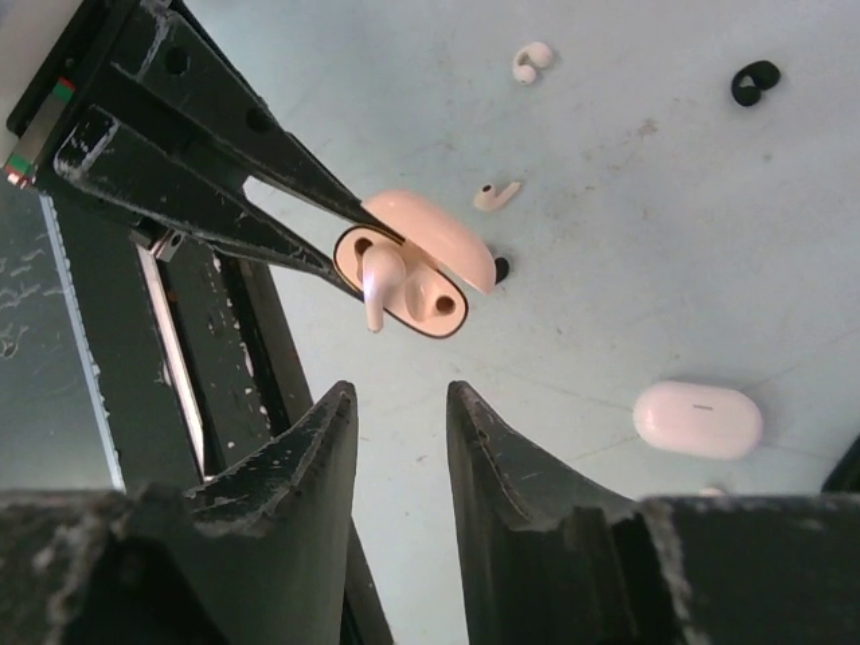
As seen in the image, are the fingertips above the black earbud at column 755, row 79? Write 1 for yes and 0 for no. 0
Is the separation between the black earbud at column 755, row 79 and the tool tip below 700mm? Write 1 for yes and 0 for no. 1
